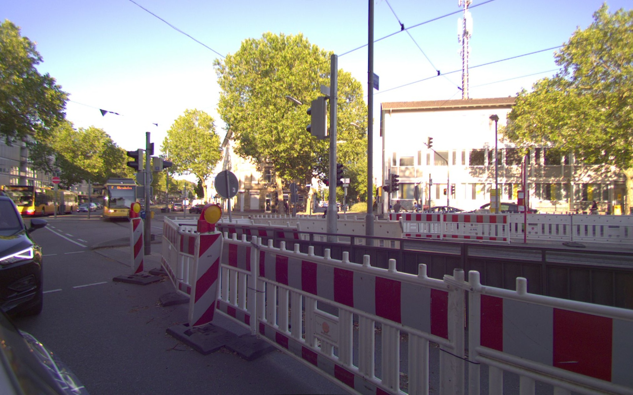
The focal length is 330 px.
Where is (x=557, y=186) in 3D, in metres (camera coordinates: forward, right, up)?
(35.25, 26.30, 1.05)

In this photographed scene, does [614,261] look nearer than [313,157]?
Yes

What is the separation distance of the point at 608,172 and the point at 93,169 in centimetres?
8329

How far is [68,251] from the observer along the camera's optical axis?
969 cm

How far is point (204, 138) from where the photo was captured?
2272 inches

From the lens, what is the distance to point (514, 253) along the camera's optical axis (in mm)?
9717

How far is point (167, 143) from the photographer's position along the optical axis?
59327 millimetres

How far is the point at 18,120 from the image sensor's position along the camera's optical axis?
35.2 meters

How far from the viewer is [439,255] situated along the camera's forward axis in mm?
9330

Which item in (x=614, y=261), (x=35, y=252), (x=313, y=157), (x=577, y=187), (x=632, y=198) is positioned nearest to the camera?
(x=35, y=252)

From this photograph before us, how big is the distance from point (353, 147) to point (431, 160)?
42.2ft

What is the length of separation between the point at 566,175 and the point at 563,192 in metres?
1.79

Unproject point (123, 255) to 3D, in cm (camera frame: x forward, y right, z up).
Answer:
(884, -506, -154)

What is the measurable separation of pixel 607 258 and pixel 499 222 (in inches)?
109

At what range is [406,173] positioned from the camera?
1487 inches

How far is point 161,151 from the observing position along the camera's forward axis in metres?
62.8

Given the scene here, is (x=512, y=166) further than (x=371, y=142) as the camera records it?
Yes

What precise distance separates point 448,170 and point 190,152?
46978 millimetres

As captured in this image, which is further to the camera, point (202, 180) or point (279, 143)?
point (202, 180)

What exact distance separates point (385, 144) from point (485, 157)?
1091cm

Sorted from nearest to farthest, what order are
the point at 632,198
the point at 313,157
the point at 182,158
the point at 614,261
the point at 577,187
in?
the point at 614,261, the point at 632,198, the point at 577,187, the point at 313,157, the point at 182,158

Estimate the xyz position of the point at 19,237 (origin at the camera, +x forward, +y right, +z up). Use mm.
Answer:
(4061, -3608, -495)

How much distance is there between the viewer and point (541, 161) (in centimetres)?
3520
